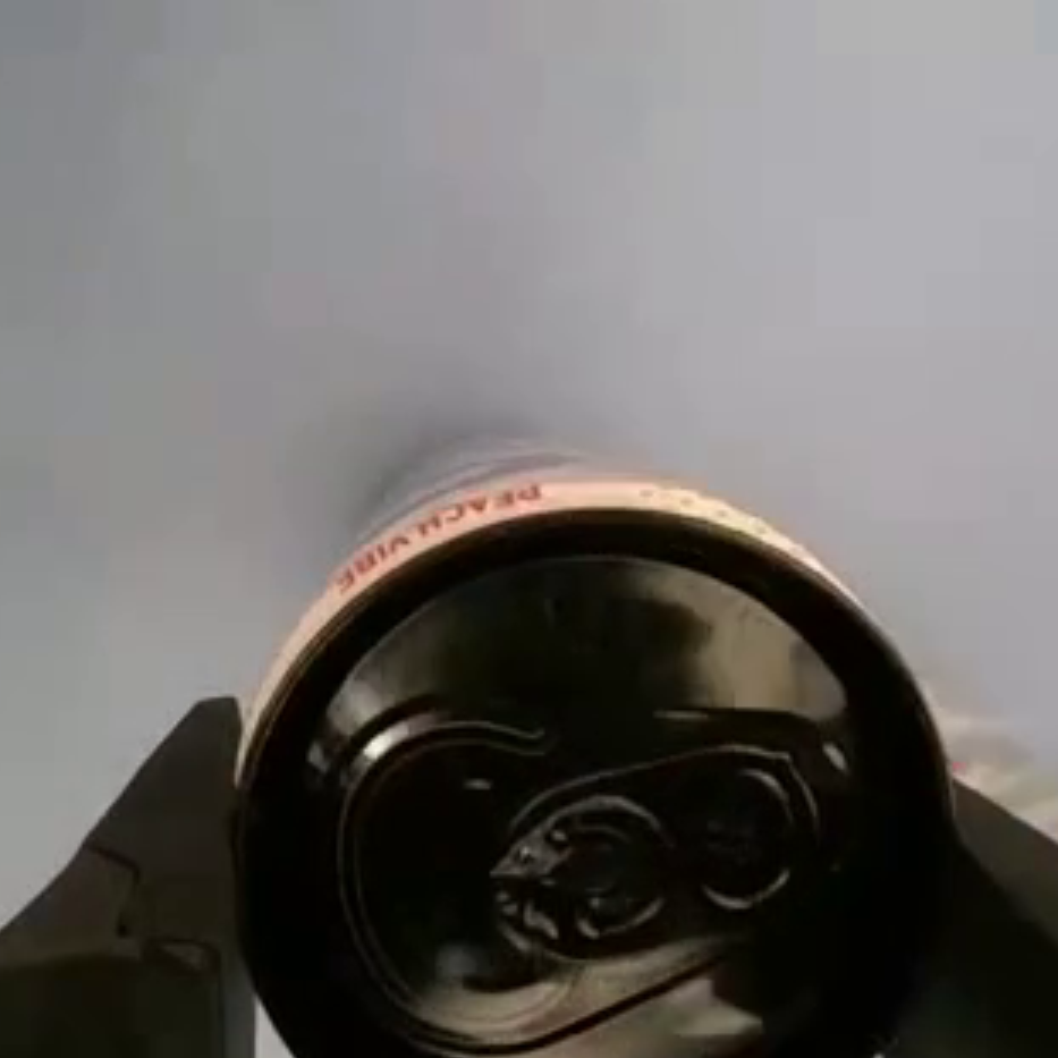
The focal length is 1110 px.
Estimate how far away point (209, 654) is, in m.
0.249
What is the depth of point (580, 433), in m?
0.247
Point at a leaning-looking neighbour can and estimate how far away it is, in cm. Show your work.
Pixel: (593, 831)
Opposite edges: (245, 743), (924, 918)
Apparent size = √((924 - 245)² + (918 - 743)²) = 701 px
True size ≈ 5.7 cm
Distance from the camera = focal length × true size / apparent size = 1110 × 5.7 / 701 = 9.0 cm
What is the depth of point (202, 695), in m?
0.253
